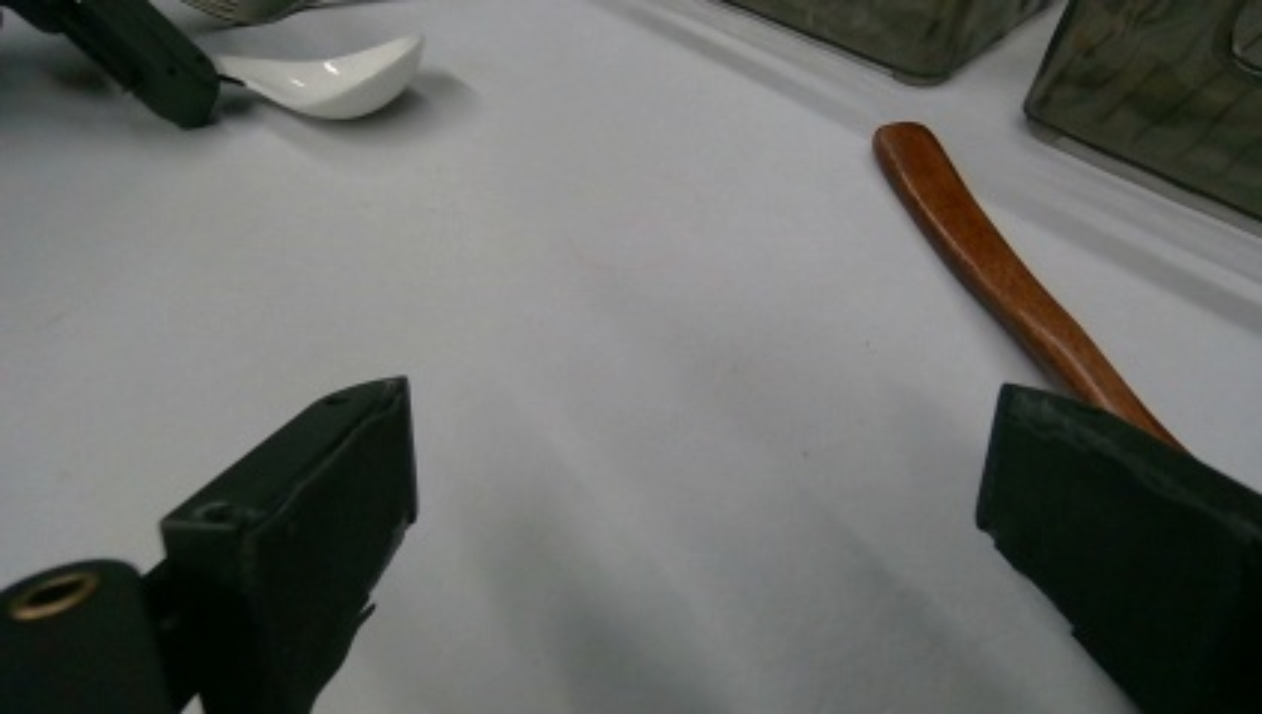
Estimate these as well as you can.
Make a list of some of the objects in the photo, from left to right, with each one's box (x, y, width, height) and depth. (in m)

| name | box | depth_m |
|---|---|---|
| brown wooden knife | [872, 122, 310, 327] | 0.170 |
| gray transparent plastic box | [1024, 0, 238, 220] | 0.150 |

